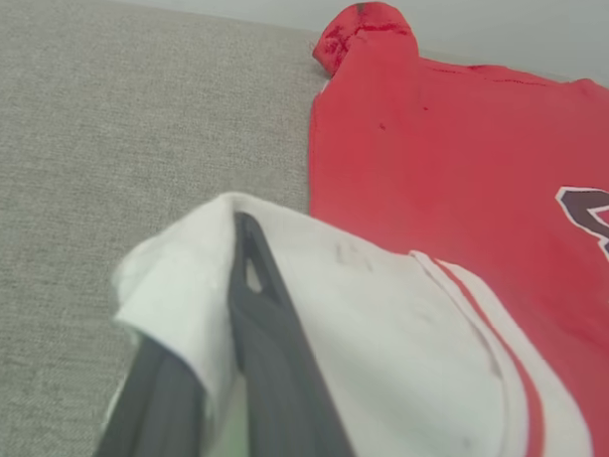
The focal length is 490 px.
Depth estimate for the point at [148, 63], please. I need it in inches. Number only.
11.0

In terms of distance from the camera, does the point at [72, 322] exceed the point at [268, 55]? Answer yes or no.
No.

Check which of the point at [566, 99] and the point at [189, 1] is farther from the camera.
point at [189, 1]

